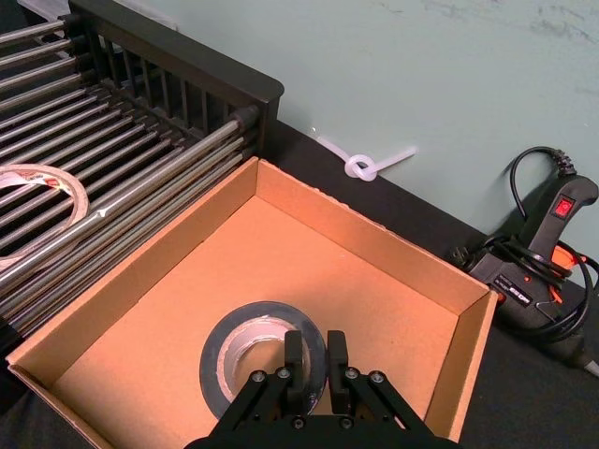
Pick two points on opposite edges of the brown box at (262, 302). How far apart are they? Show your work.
Real size: about 25.1 cm
Edge pixels: (67, 308), (494, 295)
Size in the image = sqrt((494 - 67)^2 + (308 - 295)^2) = 427 px
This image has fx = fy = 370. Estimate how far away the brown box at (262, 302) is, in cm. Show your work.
Distance = focal length * real size / size in the image = 370 * 25.1 / 427 = 21.7 cm
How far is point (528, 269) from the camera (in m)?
0.238
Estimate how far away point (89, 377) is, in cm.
20.8
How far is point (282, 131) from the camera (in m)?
0.373
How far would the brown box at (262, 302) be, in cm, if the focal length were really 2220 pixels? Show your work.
Distance = focal length * real size / size in the image = 2220 * 25.1 / 427 = 130.5 cm
